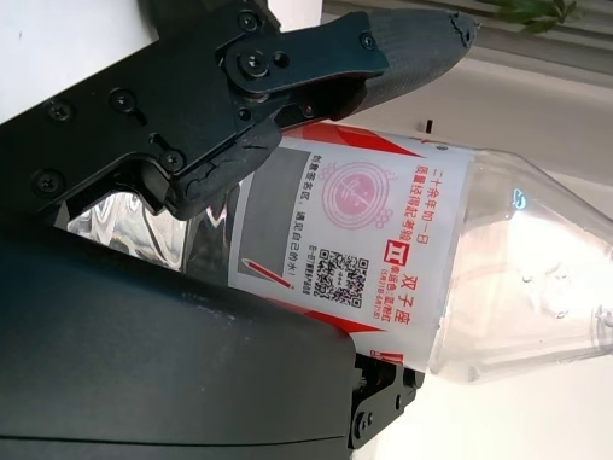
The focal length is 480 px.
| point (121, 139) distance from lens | 7.2cm |
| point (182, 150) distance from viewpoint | 7.6cm |
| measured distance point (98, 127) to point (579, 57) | 214.2cm |
